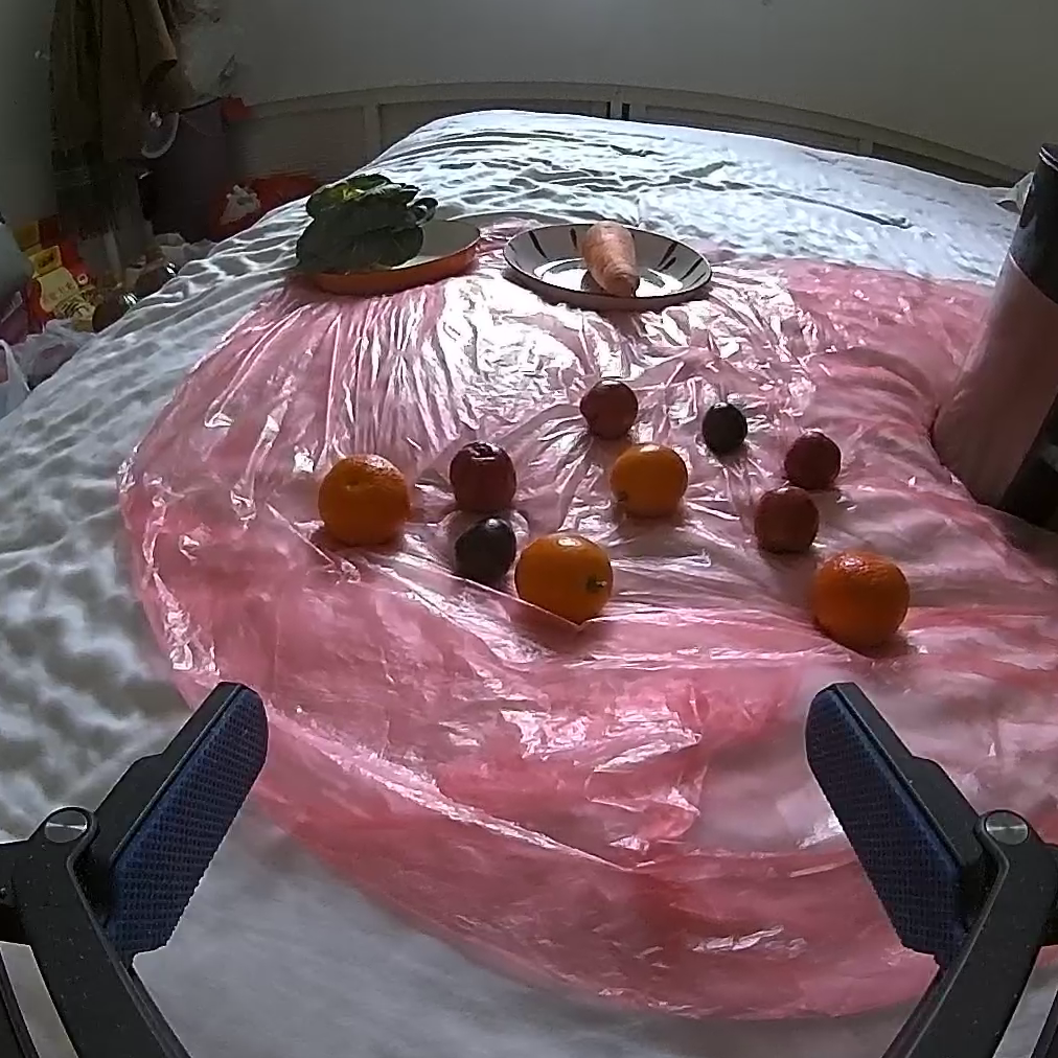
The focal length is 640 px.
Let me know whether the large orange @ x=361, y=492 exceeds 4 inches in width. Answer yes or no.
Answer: No
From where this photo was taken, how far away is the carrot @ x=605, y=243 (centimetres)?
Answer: 52.2 centimetres
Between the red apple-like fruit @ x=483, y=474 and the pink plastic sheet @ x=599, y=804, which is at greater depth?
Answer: The red apple-like fruit
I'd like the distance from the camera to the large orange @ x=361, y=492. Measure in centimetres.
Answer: 29.3 centimetres
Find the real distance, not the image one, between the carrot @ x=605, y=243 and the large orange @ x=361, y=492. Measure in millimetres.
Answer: 349 millimetres
